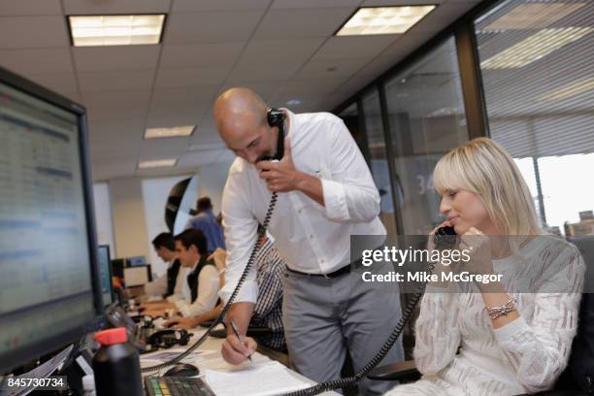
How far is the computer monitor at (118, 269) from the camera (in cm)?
669.5
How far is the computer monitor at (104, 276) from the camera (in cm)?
369.3
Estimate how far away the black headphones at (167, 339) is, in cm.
245.1
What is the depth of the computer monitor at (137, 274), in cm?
718.0
